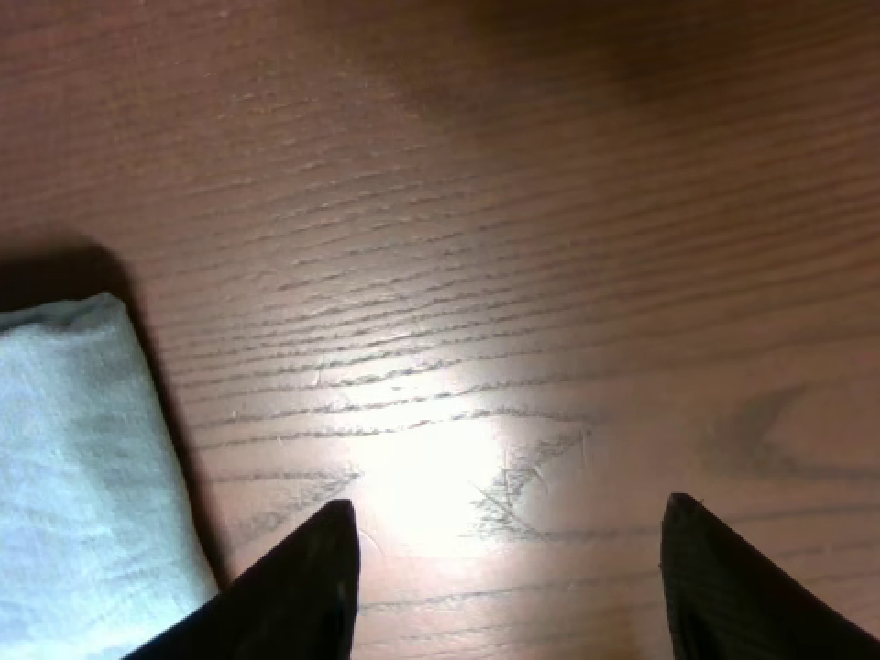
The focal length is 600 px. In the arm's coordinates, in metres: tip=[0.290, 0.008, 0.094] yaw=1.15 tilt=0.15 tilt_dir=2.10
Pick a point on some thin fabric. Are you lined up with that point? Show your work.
Thin fabric: pixel (68, 571)
Going straight down, the gripper lands at: (480, 334)
Offset right in the image ≈ -0.133 m
Offset up in the image ≈ -0.069 m
Image right, in the arm's axes = (cos(yaw), sin(yaw)) = (cos(1.15), sin(1.15)) = (0.408, 0.913)
Image up, in the arm's axes = (-sin(yaw), cos(yaw)) = (-0.913, 0.408)
Move = offset right × image right + offset up × image up = -0.133 × (0.408, 0.913) + (-0.069) × (-0.913, 0.408) = (0.009, -0.150) m
Target = tip + move = (0.290, 0.008) + (0.009, -0.150) = (0.299, -0.142) m
Length of the move = √(0.009² + (-0.150)²) = 0.150 m
Lined up (within 0.02 m)? 0.150 ≥ 0.02, so no
